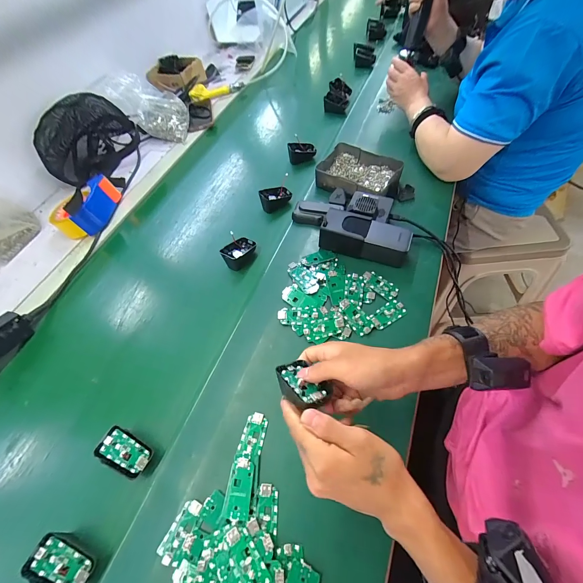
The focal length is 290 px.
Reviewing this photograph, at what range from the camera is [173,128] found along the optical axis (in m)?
0.841

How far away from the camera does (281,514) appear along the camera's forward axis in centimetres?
35.3

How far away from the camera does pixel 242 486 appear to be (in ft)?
1.196

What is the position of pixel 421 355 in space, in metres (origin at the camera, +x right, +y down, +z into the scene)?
(0.141, 0.070, 0.320)

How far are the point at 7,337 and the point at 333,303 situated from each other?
569mm

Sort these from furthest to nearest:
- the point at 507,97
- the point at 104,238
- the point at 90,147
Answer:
the point at 90,147, the point at 104,238, the point at 507,97

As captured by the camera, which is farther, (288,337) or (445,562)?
(288,337)

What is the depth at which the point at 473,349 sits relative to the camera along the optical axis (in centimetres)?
33.5

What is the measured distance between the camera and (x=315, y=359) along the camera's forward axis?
1.198 feet

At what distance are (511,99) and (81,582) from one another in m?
0.922

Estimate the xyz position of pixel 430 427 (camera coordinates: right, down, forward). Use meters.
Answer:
(0.236, 0.231, 0.496)

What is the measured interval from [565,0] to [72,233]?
1002mm

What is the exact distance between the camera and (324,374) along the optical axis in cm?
32.3

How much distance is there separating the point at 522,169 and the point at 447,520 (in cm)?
69.5

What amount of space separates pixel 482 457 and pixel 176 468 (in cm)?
41.0

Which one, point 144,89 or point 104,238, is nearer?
point 104,238

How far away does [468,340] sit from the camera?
1.101 ft

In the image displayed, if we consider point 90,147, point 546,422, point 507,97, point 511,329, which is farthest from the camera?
point 90,147

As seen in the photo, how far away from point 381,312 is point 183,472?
0.371m

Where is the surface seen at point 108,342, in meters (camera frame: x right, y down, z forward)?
(-0.439, 0.121, 0.703)

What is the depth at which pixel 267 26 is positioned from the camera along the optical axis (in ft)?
3.609

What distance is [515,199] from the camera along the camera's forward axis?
684 mm

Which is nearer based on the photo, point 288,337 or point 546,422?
point 546,422
